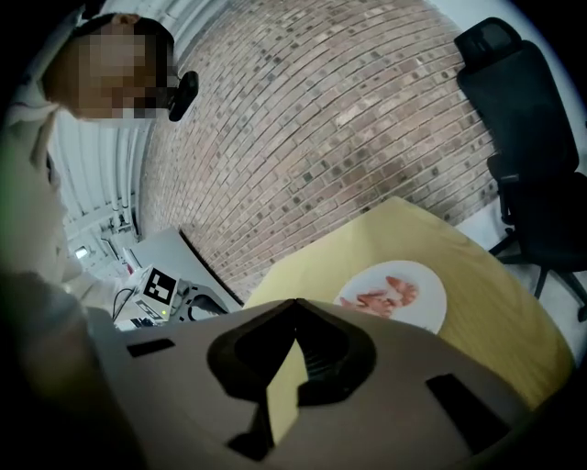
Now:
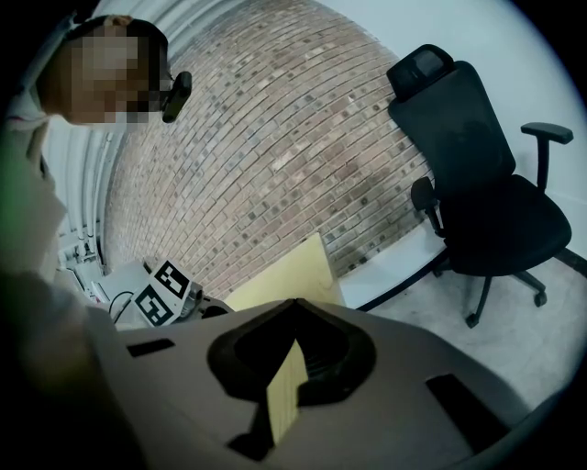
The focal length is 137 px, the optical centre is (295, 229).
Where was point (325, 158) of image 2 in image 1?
[396, 117]
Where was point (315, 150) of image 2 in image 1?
[386, 107]
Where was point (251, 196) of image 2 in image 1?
[309, 154]
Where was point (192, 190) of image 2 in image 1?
[237, 148]
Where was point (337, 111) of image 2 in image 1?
[407, 71]
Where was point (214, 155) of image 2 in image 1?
[265, 109]
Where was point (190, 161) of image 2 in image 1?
[236, 116]
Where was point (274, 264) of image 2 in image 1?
[339, 230]
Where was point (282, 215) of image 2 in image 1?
[343, 177]
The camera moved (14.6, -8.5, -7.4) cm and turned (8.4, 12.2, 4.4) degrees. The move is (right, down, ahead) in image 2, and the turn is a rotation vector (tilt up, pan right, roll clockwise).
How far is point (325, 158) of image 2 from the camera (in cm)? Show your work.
Same point in image 1: (396, 117)
Lens distortion: too large to triangulate
Depth by eye ~ 62.5 cm
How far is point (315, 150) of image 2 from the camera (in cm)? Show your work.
Same point in image 1: (386, 107)
Lens distortion: too large to triangulate
Depth by eye ~ 61.6 cm
